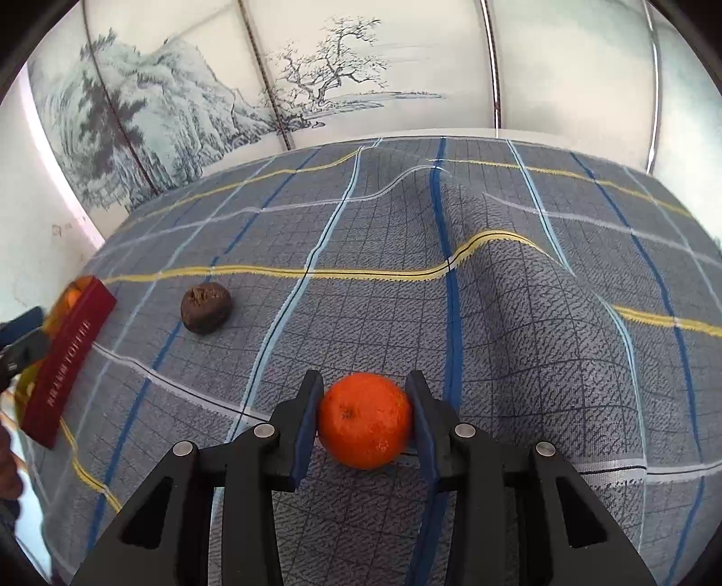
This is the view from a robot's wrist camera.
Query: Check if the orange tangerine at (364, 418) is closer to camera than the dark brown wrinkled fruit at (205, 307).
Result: Yes.
